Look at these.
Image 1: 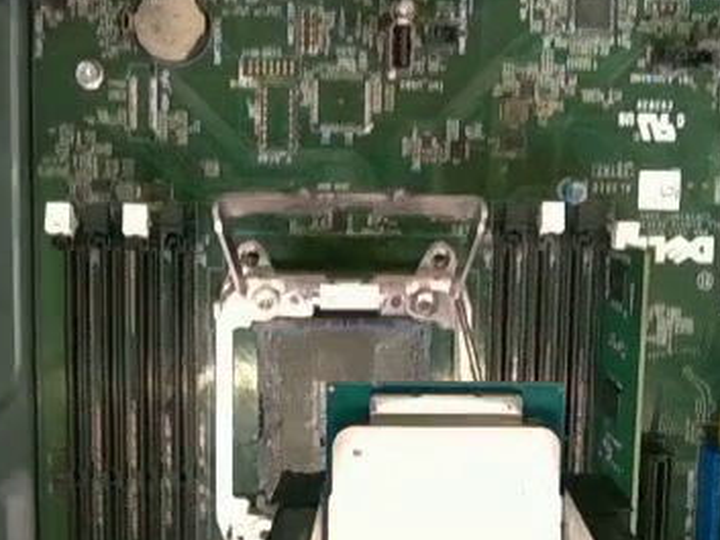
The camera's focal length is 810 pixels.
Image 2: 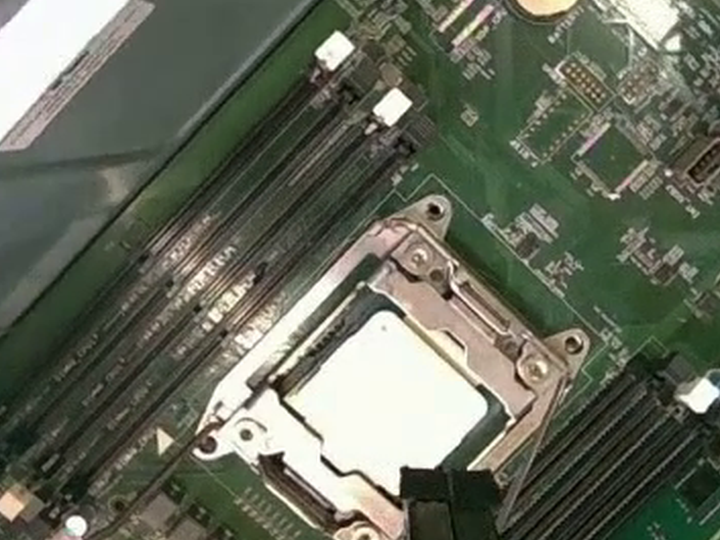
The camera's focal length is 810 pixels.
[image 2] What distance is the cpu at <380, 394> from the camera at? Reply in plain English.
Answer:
The camera sees the cpu at <380, 394> at a depth of 0.231 m.
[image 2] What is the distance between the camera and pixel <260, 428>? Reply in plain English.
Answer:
By my estimate, pixel <260, 428> is 0.235 m from the camera.
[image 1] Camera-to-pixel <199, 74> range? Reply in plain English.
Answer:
Pixel <199, 74> lies at roughly 0.233 m from the camera.
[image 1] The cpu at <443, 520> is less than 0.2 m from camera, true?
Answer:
yes
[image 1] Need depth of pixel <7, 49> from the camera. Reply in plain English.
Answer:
From the lens, pixel <7, 49> is about 0.222 m away.
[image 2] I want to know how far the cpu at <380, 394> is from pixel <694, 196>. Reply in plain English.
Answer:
The vector from the cpu at <380, 394> to pixel <694, 196> has a length of 0.107 m.
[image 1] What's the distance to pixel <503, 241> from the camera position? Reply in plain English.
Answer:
Relative to the camera, pixel <503, 241> sits at a depth of 0.240 m.
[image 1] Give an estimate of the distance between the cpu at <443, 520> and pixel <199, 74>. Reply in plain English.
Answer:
A straight line from the cpu at <443, 520> to pixel <199, 74> would be 0.147 m long.
